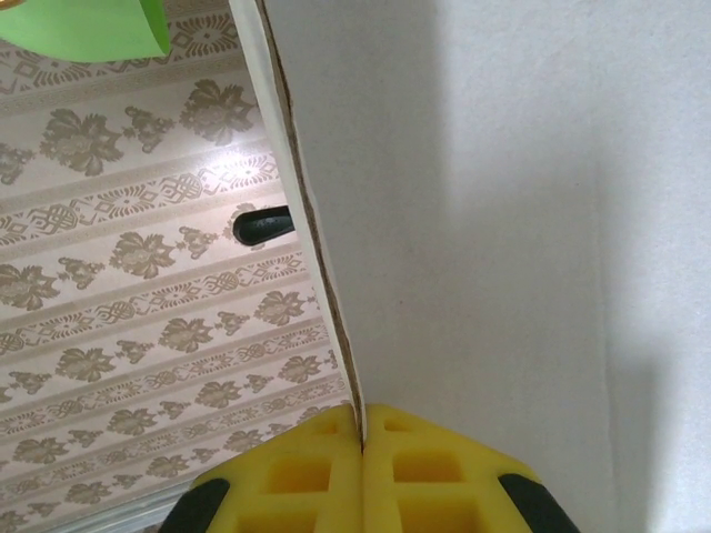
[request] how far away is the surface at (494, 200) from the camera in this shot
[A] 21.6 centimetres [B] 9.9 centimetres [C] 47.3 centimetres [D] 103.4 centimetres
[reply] [B] 9.9 centimetres
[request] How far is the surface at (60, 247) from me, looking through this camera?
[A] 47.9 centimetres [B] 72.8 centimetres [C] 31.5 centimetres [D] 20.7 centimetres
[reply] [A] 47.9 centimetres
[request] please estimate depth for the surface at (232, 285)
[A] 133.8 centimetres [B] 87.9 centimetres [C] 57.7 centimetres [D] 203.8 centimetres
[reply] [C] 57.7 centimetres
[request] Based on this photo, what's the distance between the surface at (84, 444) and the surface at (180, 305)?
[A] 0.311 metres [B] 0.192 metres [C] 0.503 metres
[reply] [A] 0.311 metres
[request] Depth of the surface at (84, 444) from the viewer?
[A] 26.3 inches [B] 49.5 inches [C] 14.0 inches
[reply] [A] 26.3 inches
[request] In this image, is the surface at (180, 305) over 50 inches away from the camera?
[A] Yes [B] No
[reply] [B] No
